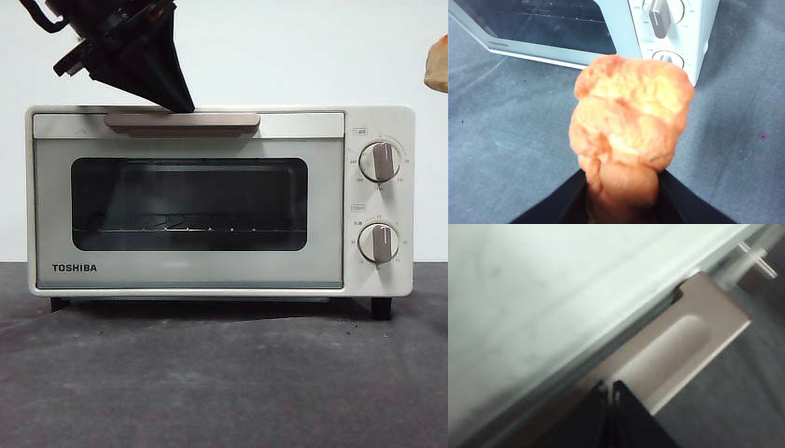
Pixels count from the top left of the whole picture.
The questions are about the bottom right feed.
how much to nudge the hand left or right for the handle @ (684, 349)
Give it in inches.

0.9 in right

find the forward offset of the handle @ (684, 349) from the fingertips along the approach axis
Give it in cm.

1.9 cm

